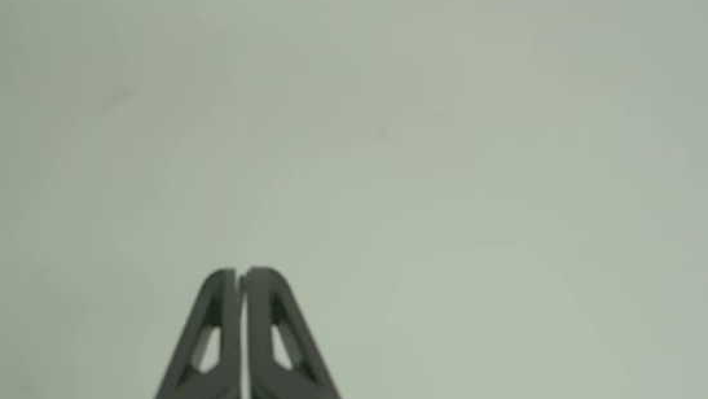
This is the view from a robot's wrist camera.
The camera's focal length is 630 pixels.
Query: From the camera, how far is the point at (618, 345) in m? Tell me briefly.
Result: It's about 0.761 m away.
Query: Determine the distance from the point at (647, 390) to the point at (153, 288). Measure in m. Tell me briefly.
Result: Estimated: 0.585 m.
Query: Determine whether the point at (61, 284) is positioned at a distance of less than 0.42 m from the camera.
Result: No.
